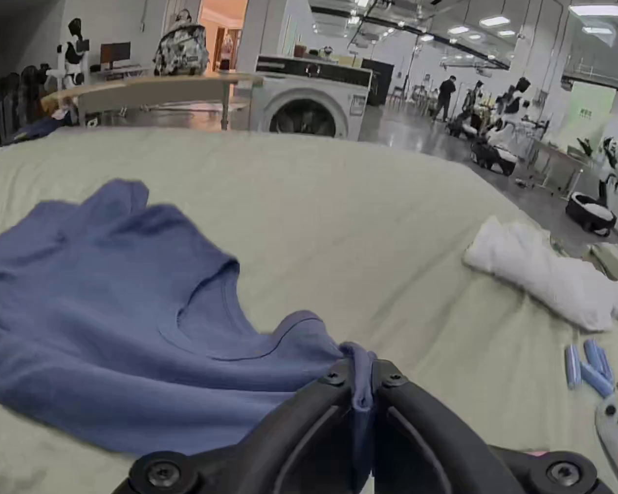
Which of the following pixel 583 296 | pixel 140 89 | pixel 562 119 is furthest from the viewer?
pixel 562 119

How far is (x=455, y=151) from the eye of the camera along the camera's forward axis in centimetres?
435.5

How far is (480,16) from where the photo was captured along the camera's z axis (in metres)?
4.717

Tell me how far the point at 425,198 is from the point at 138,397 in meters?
0.596

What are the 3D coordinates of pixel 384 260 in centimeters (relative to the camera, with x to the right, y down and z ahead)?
(10.3, 1.9, 37.0)

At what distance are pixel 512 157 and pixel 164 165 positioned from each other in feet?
14.502

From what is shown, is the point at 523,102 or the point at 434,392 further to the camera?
the point at 523,102

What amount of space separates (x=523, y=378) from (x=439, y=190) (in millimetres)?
507

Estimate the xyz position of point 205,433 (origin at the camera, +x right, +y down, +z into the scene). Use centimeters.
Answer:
(-7.3, 11.9, 14.9)

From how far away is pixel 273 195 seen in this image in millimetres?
490

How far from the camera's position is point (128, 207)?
38.5cm

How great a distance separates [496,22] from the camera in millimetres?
4547

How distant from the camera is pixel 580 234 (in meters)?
2.094

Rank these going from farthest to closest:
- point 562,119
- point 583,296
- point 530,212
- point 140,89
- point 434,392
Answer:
point 562,119
point 530,212
point 140,89
point 583,296
point 434,392

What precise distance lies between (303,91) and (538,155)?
5.601 metres

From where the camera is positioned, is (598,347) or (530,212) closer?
(598,347)

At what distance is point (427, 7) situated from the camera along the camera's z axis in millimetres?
5127

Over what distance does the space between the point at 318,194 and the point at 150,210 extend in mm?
294

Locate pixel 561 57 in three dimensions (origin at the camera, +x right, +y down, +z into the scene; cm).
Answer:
(538.2, -434.5, 337.1)

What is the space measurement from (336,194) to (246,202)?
6.70 inches

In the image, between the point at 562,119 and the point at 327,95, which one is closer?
the point at 327,95

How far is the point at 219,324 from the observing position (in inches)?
10.18

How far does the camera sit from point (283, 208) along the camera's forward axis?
456 millimetres
